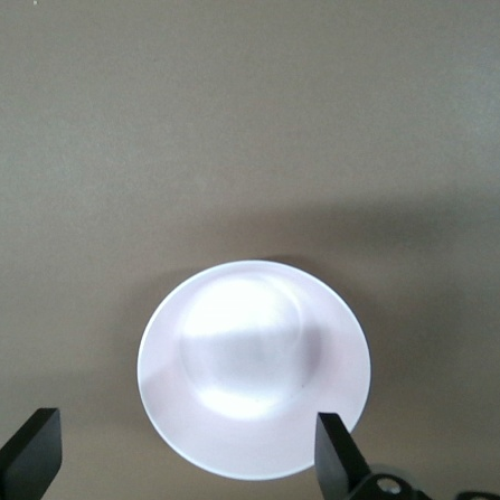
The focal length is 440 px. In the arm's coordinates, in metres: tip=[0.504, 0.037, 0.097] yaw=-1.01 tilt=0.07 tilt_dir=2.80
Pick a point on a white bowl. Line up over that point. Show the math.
White bowl: pixel (253, 347)
Where the gripper would land: (207, 353)
Gap right in the picture ≈ 0.027 m
Gap up in the picture ≈ 0.004 m
Picture right, in the arm's axes = (cos(yaw), sin(yaw)) = (cos(-1.01), sin(-1.01)) = (0.532, -0.847)
Picture up, in the arm's axes = (-sin(yaw), cos(yaw)) = (0.847, 0.532)
Move = gap right × picture right + gap up × picture up = 0.027 × (0.532, -0.847) + 0.004 × (0.847, 0.532) = (0.018, -0.021) m
Goal = tip + move = (0.504, 0.037) + (0.018, -0.021) = (0.522, 0.016) m
Distance to move = √(0.018² + (-0.021)²) = 0.028 m
Lined up before the move (within 0.02 m)? 0.028 ≥ 0.02, so no
